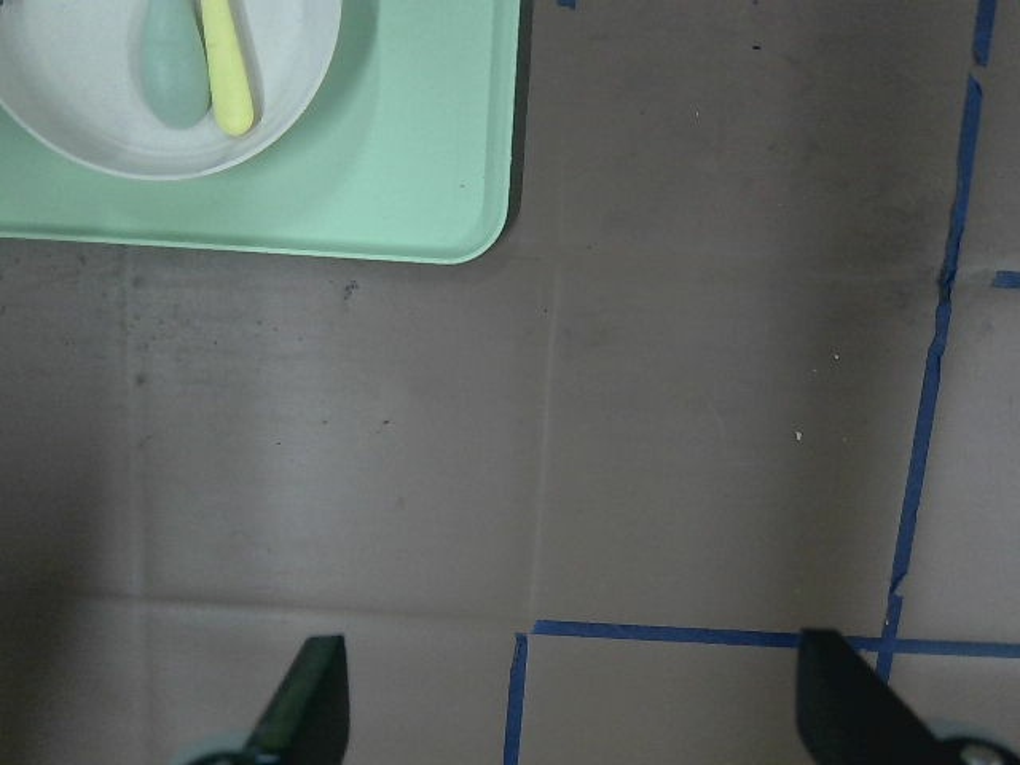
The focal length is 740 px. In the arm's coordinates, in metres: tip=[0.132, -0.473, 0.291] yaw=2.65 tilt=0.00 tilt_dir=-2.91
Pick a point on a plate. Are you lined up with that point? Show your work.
Plate: pixel (69, 51)
Spot straight below the gripper: (532, 425)
Error right in the picture ≈ -0.257 m
Error up in the picture ≈ 0.222 m
Picture right, in the arm's axes = (cos(yaw), sin(yaw)) = (cos(2.65), sin(2.65)) = (-0.882, 0.472)
Picture up, in the arm's axes = (-sin(yaw), cos(yaw)) = (-0.472, -0.882)
Move = error right × picture right + error up × picture up = -0.257 × (-0.882, 0.472) + 0.222 × (-0.472, -0.882) = (0.122, -0.317) m
Target = tip + move = (0.132, -0.473) + (0.122, -0.317) = (0.254, -0.790) m
Distance to move = √(0.122² + (-0.317)²) = 0.340 m
Lined up (within 0.02 m)? 0.340 ≥ 0.02, so no
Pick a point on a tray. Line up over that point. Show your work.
Tray: pixel (391, 171)
Spot straight below the gripper: (532, 425)
Error right in the picture ≈ -0.078 m
Error up in the picture ≈ 0.152 m
Picture right, in the arm's axes = (cos(yaw), sin(yaw)) = (cos(2.65), sin(2.65)) = (-0.882, 0.472)
Picture up, in the arm's axes = (-sin(yaw), cos(yaw)) = (-0.472, -0.882)
Move = error right × picture right + error up × picture up = -0.078 × (-0.882, 0.472) + 0.152 × (-0.472, -0.882) = (-0.003, -0.171) m
Target = tip + move = (0.132, -0.473) + (-0.003, -0.171) = (0.129, -0.644) m
Distance to move = √((-0.003)² + (-0.171)²) = 0.171 m
Lined up to begin with (within 0.02 m)? 0.171 ≥ 0.02, so no
